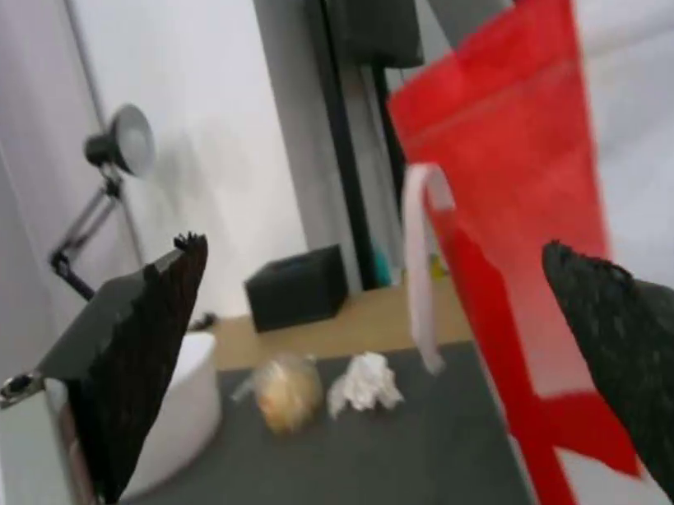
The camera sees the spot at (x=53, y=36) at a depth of 1.07 meters.
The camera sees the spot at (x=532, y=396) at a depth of 0.21 meters.
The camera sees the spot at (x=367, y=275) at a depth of 1.07 meters.
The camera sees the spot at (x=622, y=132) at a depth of 0.15 meters.
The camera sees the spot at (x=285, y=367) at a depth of 0.55 meters.
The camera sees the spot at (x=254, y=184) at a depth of 1.00 meters.
